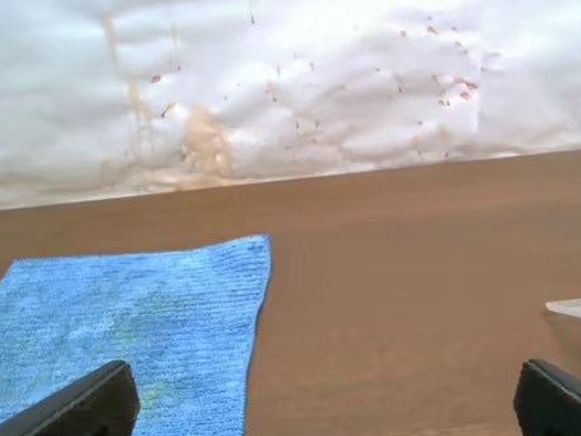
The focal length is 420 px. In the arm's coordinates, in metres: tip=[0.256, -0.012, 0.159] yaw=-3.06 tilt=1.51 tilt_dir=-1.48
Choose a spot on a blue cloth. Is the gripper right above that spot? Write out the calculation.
Blue cloth: at (158, 309)
Where the gripper would land: below the picture
Gap right in the picture ≈ -0.169 m
Gap up in the picture ≈ 0.214 m
Picture right, in the arm's axes = (cos(yaw), sin(yaw)) = (cos(-3.06), sin(-3.06)) = (-0.997, -0.082)
Picture up, in the arm's axes = (-sin(yaw), cos(yaw)) = (0.082, -0.997)
Move = gap right × picture right + gap up × picture up = -0.169 × (-0.997, -0.082) + 0.214 × (0.082, -0.997) = (0.186, -0.199) m
Target = tip + move = (0.256, -0.012) + (0.186, -0.199) = (0.442, -0.211) m
Length of the move = √(0.186² + (-0.199)²) = 0.272 m
Lined up (within 0.02 m)? 0.272 ≥ 0.02, so no
